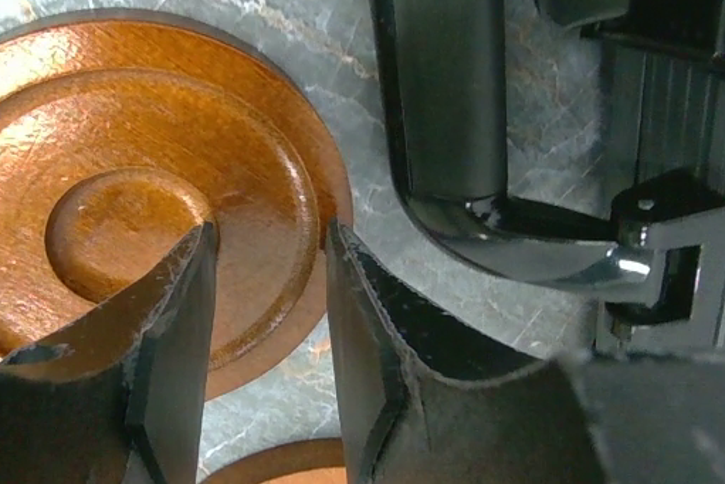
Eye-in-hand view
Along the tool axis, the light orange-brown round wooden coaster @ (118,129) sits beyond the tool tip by twelve millimetres.
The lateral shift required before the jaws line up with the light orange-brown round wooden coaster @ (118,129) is thirty-four millimetres to the left.
